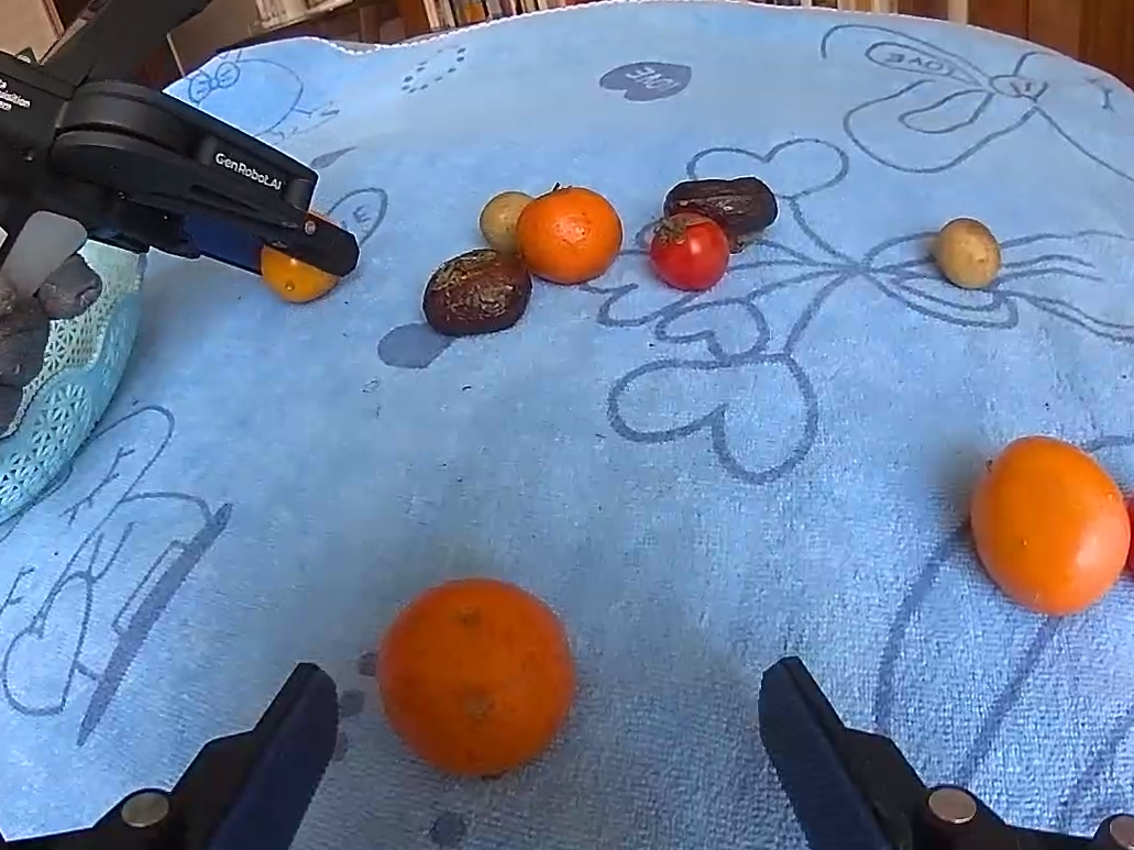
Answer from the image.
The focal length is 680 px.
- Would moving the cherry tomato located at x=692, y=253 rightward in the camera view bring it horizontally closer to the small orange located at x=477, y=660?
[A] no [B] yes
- A
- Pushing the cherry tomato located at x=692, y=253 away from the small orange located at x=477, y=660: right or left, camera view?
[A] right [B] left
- A
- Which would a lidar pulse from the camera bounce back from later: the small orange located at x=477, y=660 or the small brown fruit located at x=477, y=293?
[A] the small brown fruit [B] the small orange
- A
